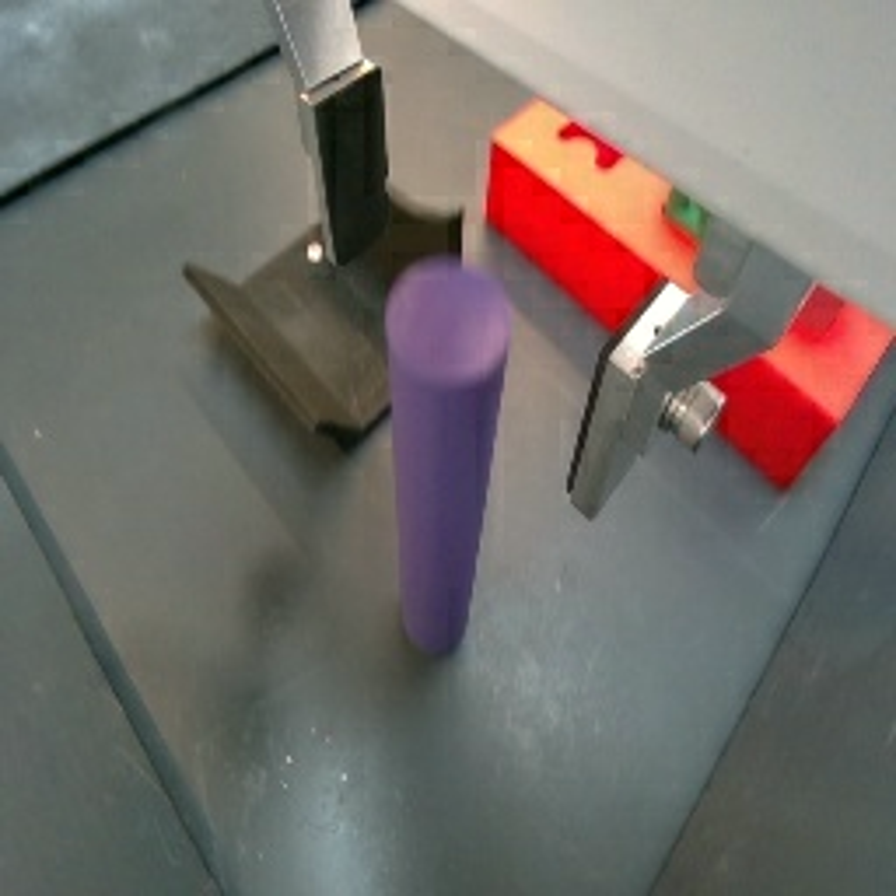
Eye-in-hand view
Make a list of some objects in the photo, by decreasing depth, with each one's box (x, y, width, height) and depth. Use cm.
1. black plastic holder: [186, 192, 276, 249], 33.1 cm
2. red block: [486, 102, 406, 384], 31.5 cm
3. purple cylinder: [385, 259, 126, 395], 13.9 cm

